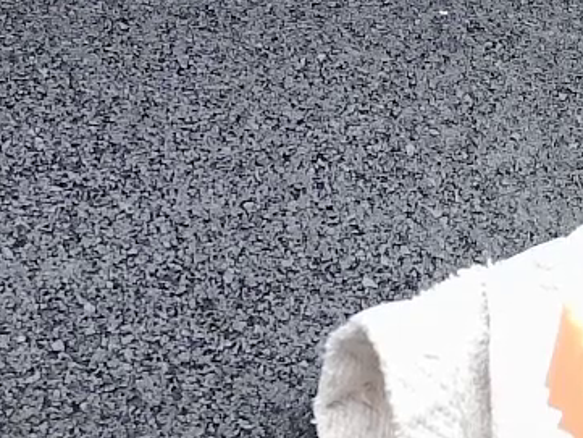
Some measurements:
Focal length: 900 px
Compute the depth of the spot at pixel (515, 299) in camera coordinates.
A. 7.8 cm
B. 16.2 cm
B
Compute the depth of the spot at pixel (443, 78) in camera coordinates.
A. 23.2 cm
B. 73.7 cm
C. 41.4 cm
A
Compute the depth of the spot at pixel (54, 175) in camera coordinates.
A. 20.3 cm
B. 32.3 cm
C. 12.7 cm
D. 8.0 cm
A
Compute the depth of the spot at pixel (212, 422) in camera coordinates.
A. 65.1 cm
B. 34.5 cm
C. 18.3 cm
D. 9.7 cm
C
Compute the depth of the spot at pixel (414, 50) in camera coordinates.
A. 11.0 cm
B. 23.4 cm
B
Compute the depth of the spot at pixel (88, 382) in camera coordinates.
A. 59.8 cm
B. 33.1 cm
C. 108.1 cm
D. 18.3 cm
D
